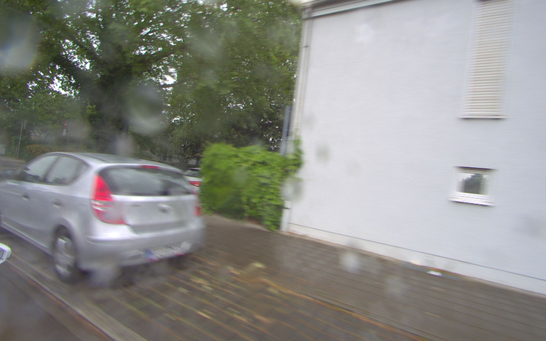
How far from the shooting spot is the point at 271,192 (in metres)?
7.34

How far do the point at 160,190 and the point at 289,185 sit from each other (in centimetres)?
403

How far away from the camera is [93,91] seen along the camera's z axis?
45.0 ft

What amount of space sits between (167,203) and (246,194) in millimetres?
4246

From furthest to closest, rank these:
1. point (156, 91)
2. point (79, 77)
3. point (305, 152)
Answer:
1. point (79, 77)
2. point (156, 91)
3. point (305, 152)

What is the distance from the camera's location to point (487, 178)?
17.3 ft

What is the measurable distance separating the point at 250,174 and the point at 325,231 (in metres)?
2.51

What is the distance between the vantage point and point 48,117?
26.3 m

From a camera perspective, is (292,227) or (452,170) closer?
(452,170)

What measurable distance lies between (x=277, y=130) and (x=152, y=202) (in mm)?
22511

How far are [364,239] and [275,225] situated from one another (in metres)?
2.26

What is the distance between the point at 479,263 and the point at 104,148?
15.7 meters

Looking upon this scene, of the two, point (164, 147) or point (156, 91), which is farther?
point (164, 147)

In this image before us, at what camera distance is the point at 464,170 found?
5486 mm

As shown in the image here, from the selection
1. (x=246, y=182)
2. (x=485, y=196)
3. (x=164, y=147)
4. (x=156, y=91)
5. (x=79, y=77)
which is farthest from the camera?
(x=164, y=147)

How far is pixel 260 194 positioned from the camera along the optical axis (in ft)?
24.7

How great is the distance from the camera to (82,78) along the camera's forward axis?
530 inches

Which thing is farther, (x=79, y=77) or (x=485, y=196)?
(x=79, y=77)

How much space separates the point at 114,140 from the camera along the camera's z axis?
14.5m

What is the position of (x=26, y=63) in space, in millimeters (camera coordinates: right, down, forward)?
(-14252, -6349, 16147)

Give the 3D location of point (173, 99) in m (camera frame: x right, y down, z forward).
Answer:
(-7.30, -5.49, 20.43)

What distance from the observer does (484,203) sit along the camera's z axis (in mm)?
5288

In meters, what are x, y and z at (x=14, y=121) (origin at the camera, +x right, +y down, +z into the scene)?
(-22.68, -4.79, 24.46)
